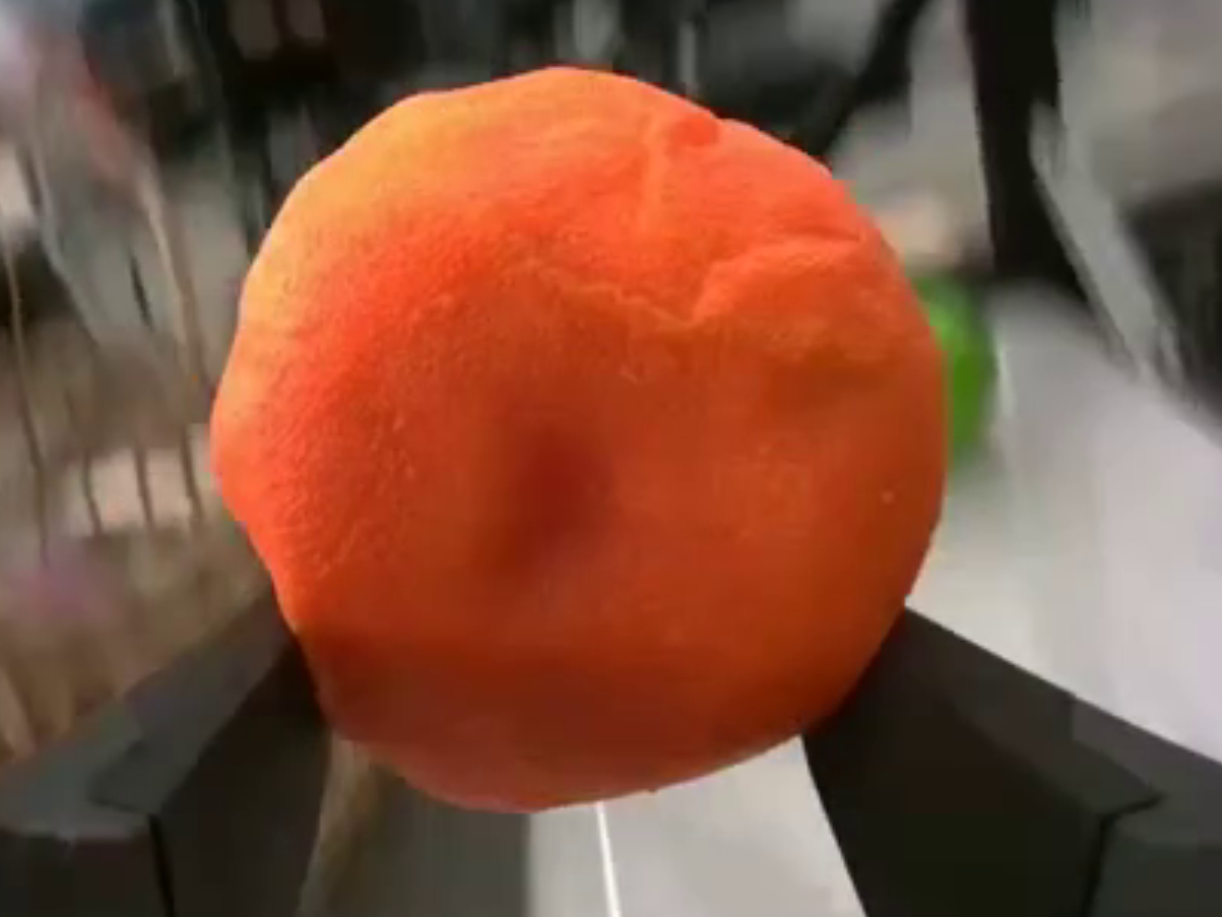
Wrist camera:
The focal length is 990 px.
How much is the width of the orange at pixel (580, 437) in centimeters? 6.1
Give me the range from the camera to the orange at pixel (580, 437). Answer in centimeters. 8.2
